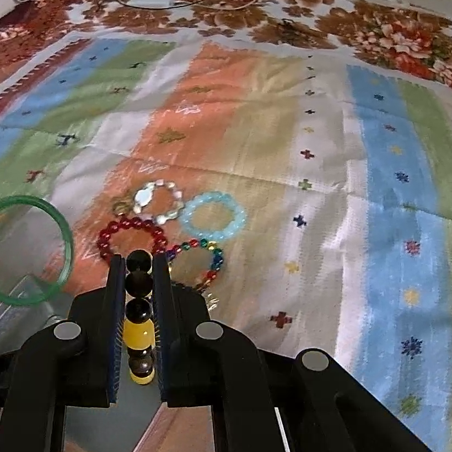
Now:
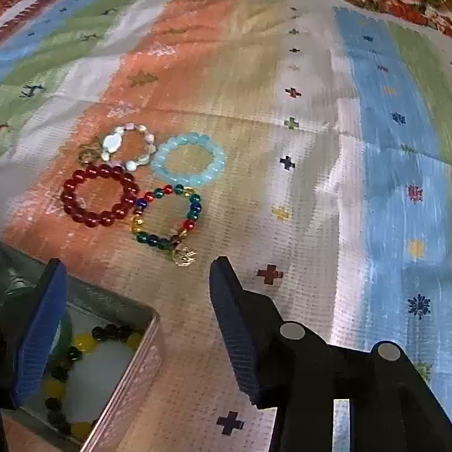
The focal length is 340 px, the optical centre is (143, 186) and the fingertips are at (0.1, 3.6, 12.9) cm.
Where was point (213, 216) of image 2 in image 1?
[233, 268]
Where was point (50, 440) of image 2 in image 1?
out of view
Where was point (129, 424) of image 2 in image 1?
[155, 446]
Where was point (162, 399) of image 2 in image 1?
[185, 425]
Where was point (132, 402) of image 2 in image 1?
[160, 427]
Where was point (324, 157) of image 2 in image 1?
[332, 216]
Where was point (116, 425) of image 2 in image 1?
[146, 446]
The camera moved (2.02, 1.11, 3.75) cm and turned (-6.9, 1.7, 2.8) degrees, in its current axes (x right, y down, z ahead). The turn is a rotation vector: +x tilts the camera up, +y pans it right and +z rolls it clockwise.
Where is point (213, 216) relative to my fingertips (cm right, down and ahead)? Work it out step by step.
Same point in image 1: (233, 268)
Lens distortion: too large to triangulate
Depth by eye ≈ 27.7 cm
Right of the camera = (x - centre x) × depth / focal length = (213 - 143) × 27.7 / 340 = 5.7 cm
Down from the camera = (y - centre y) × depth / focal length = (216 - 186) × 27.7 / 340 = 2.4 cm
From the fingertips = (right, down, depth) - fingertips = (5.7, 2.4, 27.7) - (0.1, 3.6, 12.9) = (5.6, -1.2, 14.8) cm
Would the fingertips close on that exact spot? no
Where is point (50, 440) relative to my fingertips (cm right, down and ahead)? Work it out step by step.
Same point in image 1: out of view, so can't triangulate
Depth by eye ≈ 12.7 cm
Right of the camera ≈ -4.5 cm
Down from the camera ≈ 12.4 cm
From the fingertips = (right, down, depth) - fingertips = (-4.5, 12.4, 12.7) - (0.1, 3.6, 12.9) = (-4.6, 8.8, -0.2) cm
Would the fingertips close on that exact spot? no
